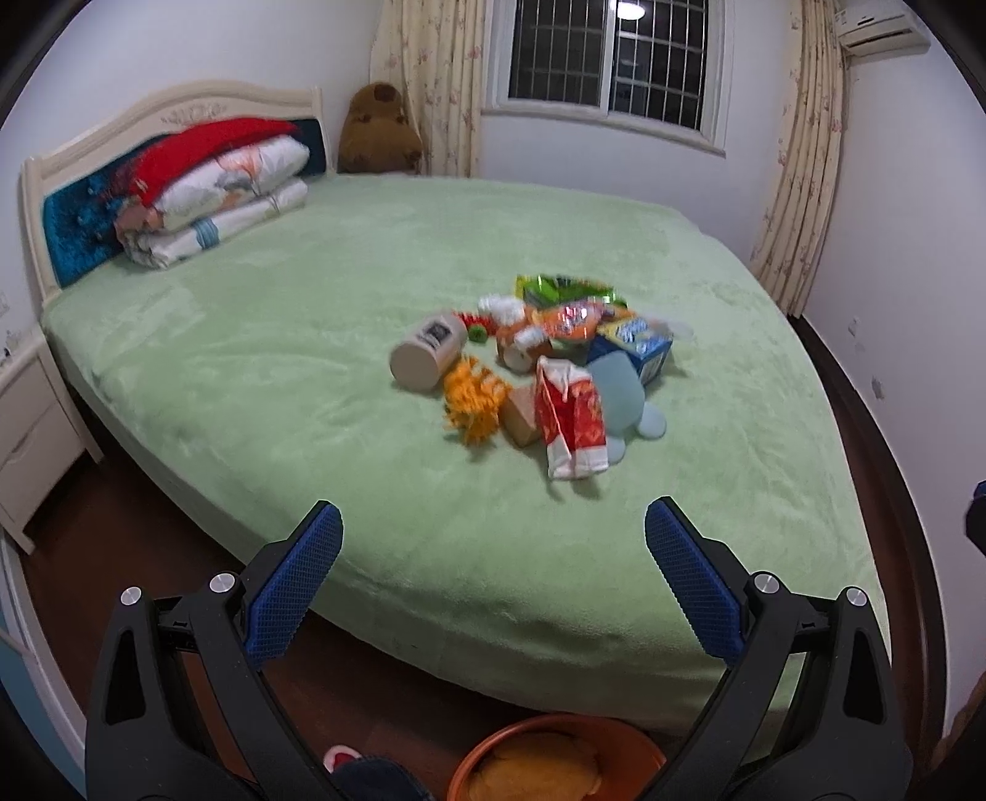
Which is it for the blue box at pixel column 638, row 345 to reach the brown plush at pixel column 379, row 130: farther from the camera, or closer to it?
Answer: farther
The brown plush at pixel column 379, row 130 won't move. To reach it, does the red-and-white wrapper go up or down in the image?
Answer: up
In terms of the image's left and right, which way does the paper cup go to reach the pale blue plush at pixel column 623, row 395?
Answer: right
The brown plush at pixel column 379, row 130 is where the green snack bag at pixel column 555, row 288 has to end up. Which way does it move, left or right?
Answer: left
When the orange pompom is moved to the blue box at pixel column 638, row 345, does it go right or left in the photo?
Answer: right
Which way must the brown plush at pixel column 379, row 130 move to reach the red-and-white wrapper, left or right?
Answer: right
